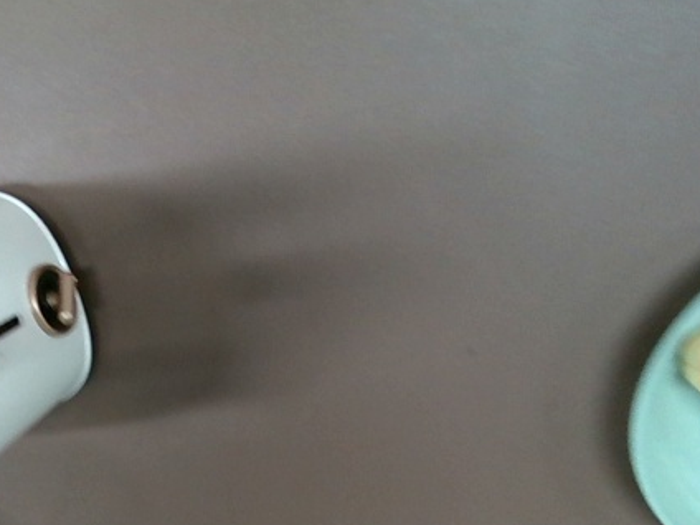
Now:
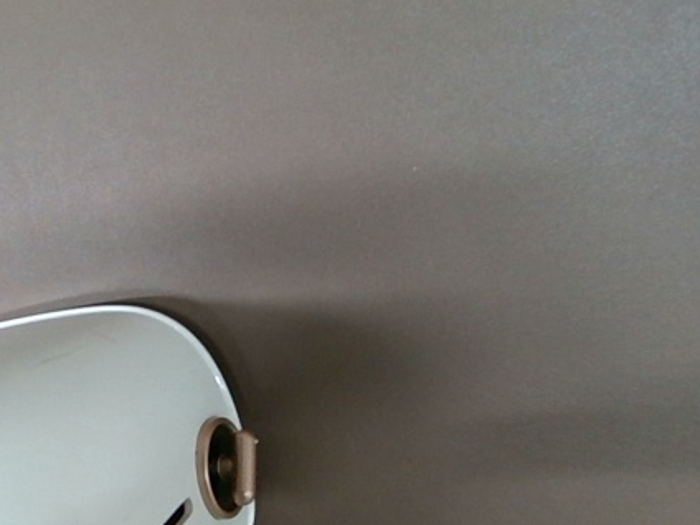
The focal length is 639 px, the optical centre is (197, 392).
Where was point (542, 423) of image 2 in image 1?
[274, 254]
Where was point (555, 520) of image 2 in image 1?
[294, 326]
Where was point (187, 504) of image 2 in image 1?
[19, 318]
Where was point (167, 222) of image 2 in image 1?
[6, 124]
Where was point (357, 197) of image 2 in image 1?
[132, 96]
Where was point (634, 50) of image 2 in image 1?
out of view
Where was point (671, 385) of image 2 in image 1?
[347, 217]
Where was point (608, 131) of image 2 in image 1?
[281, 38]
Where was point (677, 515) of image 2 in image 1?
[366, 312]
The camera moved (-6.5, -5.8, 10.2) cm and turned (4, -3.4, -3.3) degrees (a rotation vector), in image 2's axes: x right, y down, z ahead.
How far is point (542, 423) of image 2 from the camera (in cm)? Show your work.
In image 1: (274, 254)
Lens distortion: small
Without the rotation = (274, 254) rotated by (-4, 3.4, 3.3) degrees = (318, 305)
Disparity in x = 318 - 542 = -224 px
Pixels from centre = 318 - 197 = 121 px
Depth = (focal length · move right - pixels from centre · move ahead) / disparity = (639 · (-6.5) - 121 · 10.2) / (-224) = (-4153.5 - 1234.2) / (-224) = -5387.7 / (-224) = 24.1 cm
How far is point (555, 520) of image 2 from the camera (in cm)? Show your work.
In image 1: (294, 326)
Lens distortion: small
Without the rotation = (294, 326) rotated by (-4, 3.4, 3.3) degrees = (335, 377)
Disparity in x = 335 - 555 = -220 px
Pixels from centre = 335 - 197 = 138 px
Depth = (focal length · move right - pixels from centre · move ahead) / disparity = (639 · (-6.5) - 138 · 10.2) / (-220) = (-4153.5 - 1407.6) / (-220) = -5561.1 / (-220) = 25.3 cm
